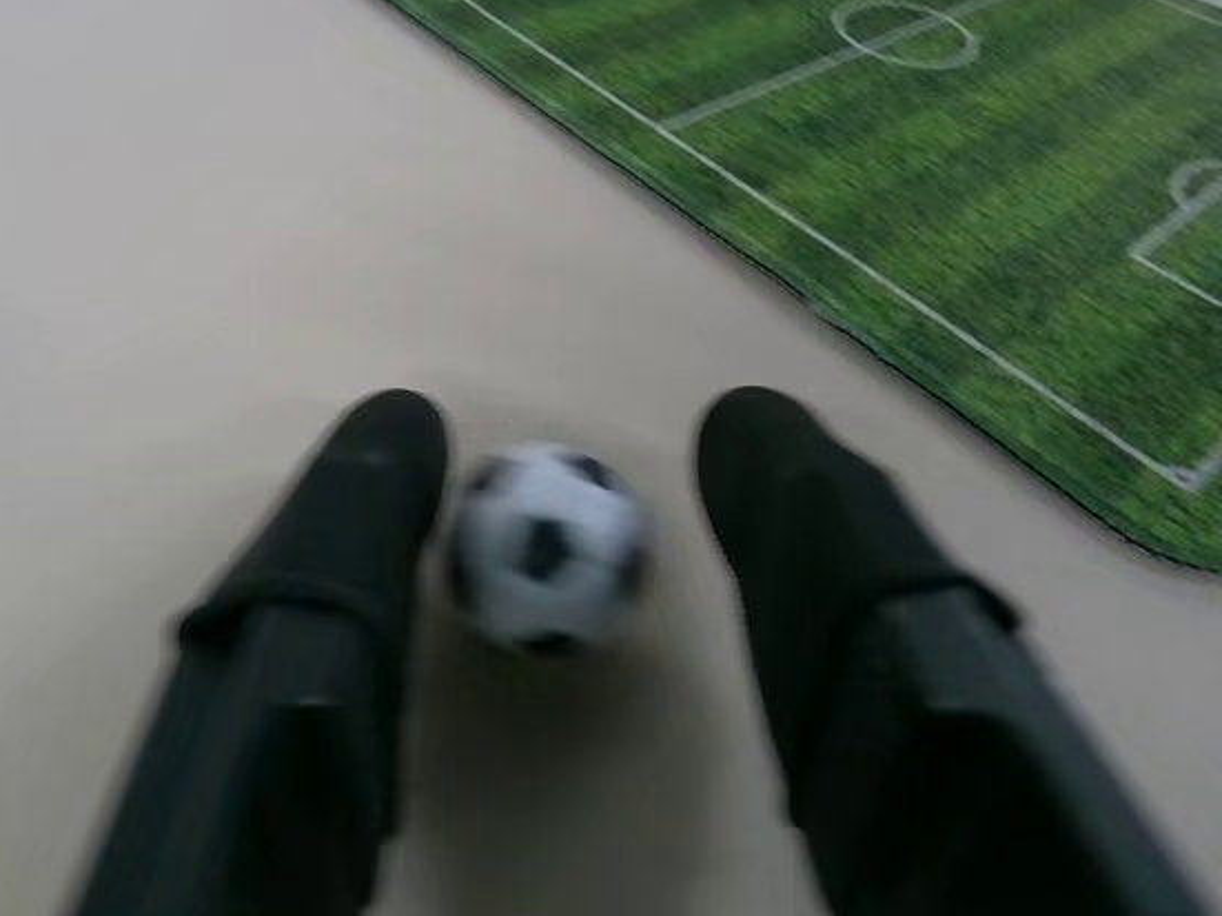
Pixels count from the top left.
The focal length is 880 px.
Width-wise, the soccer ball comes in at 2.2 cm.
